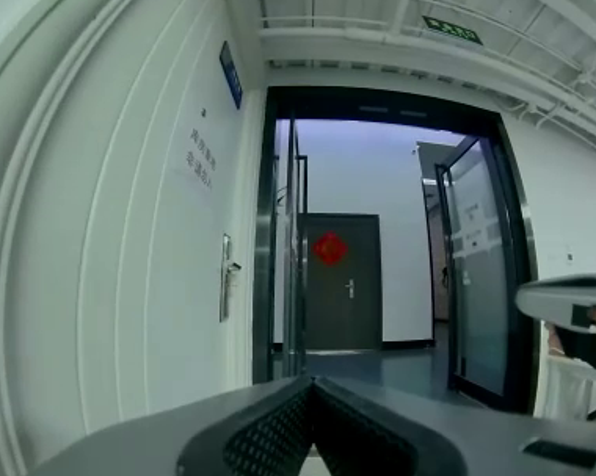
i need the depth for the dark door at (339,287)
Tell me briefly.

The dark door at (339,287) appears at a camera distance of 3.55 metres.

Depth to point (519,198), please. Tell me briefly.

From the lens, point (519,198) is about 1.27 metres away.

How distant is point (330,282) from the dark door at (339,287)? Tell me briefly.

The 3D distance between the dark door at (339,287) and point (330,282) comes to 0.16 metres.

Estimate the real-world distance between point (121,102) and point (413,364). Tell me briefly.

The real-world distance between point (121,102) and point (413,364) is approximately 3.28 metres.

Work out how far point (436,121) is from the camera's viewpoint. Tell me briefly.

The depth of point (436,121) is 1.60 metres.

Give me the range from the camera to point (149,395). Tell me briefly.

Point (149,395) lies at roughly 0.36 metres from the camera.

